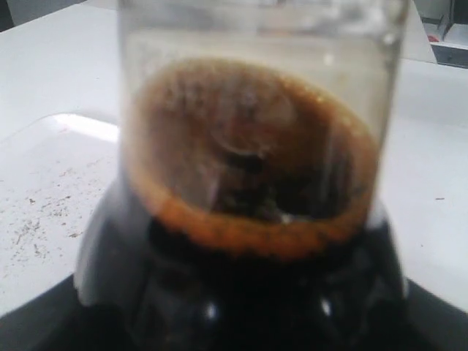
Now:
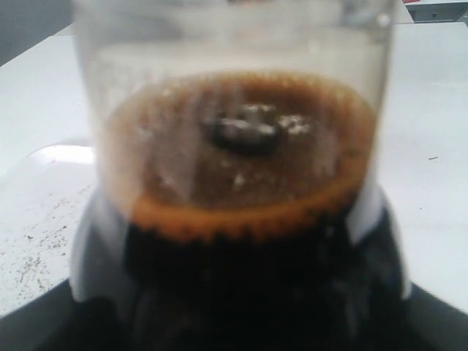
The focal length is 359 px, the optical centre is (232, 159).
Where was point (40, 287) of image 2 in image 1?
[36, 253]
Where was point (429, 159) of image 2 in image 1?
[436, 198]
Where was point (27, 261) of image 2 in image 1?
[26, 224]
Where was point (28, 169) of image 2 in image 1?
[38, 132]
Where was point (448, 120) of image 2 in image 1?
[458, 164]
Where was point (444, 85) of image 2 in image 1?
[458, 130]
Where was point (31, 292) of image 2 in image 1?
[26, 256]
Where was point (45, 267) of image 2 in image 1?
[44, 233]
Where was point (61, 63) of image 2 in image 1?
[84, 33]
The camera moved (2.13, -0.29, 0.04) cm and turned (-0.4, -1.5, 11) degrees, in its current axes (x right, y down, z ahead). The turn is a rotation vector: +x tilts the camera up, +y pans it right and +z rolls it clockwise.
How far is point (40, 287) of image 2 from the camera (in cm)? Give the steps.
Same point in image 1: (36, 253)
Lens distortion: small
Without the rotation = (36, 253) rotated by (0.4, 1.5, -11) degrees = (69, 283)
Parallax in x = 69 - 40 = 29 px
Pixels from centre = 69 - 232 = -163 px
Depth = (focal length * move right - pixels from centre * move ahead) / parallax = (359 * 2.13 - (-163) * 0.04) / 29 = (764.67 - (-6.52)) / 29 = 771.19 / 29 = 26.6 cm
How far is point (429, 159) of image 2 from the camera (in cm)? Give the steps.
Same point in image 1: (436, 198)
Lens distortion: small
Without the rotation = (436, 198) rotated by (0.4, 1.5, -11) degrees = (452, 155)
Parallax in x = 452 - 429 = 23 px
Pixels from centre = 452 - 232 = 220 px
Depth = (focal length * move right - pixels from centre * move ahead) / parallax = (359 * 2.13 - 220 * 0.04) / 23 = (764.67 - 8.8) / 23 = 755.87 / 23 = 32.9 cm
